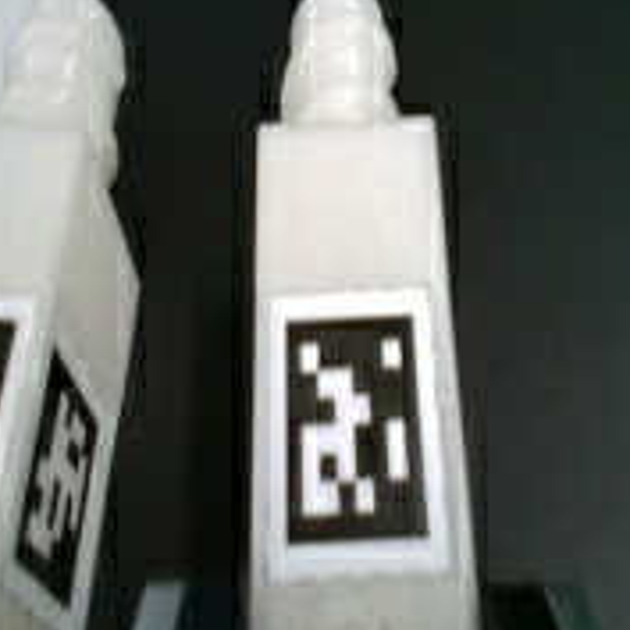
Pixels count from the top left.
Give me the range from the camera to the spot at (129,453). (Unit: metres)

0.112

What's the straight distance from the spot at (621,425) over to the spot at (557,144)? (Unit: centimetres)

4.0

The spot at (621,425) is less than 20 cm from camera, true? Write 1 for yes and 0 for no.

1

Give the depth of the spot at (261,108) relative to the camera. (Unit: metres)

0.135

